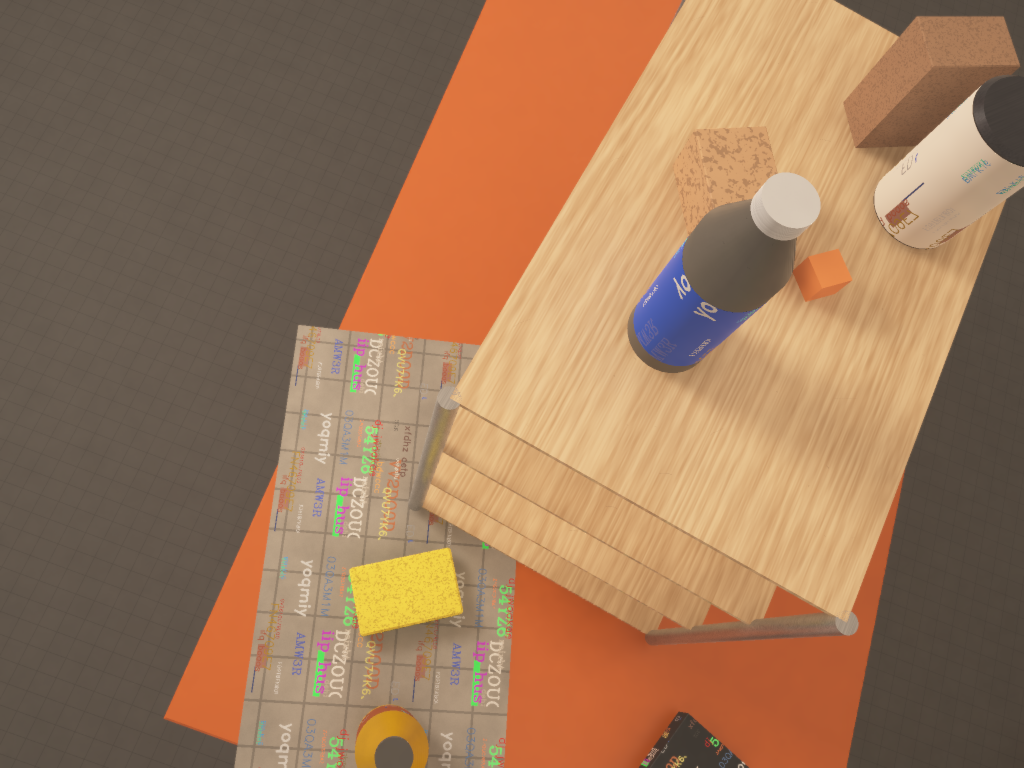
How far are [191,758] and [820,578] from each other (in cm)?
131.1

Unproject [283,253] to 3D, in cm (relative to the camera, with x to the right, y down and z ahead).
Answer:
(-46.5, -26.5, 181.1)

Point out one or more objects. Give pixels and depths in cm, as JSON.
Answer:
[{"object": "sponge", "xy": [405, 591], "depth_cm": 89.4}, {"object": "box", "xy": [721, 169], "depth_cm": 59.0}]

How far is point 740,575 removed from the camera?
69.7 centimetres

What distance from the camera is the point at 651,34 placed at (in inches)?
46.27

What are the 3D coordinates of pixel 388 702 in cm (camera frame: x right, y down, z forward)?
(-12.2, 31.6, 88.3)

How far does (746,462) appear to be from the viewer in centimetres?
58.3

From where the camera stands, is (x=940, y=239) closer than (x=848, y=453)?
No

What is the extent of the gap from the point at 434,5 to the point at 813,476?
177.1 centimetres

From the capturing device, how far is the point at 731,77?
67.2cm

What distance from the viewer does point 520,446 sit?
700 millimetres

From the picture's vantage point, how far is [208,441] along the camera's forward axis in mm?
1677

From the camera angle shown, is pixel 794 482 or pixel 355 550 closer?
pixel 794 482

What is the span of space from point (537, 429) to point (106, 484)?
1.31m

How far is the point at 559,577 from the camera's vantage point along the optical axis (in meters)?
0.94

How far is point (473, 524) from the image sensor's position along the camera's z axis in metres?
0.94

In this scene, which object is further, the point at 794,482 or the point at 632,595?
the point at 632,595

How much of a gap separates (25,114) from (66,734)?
1.21 metres
